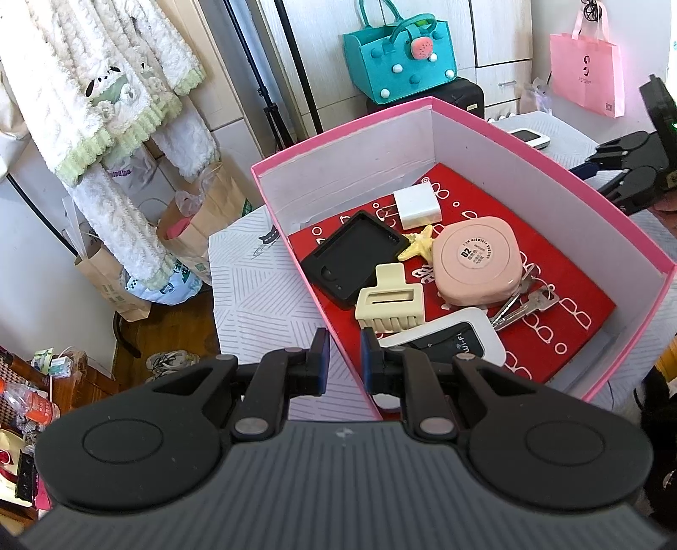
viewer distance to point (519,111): 1.200 metres.
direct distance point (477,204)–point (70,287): 1.331 metres.
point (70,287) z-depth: 0.881 metres.
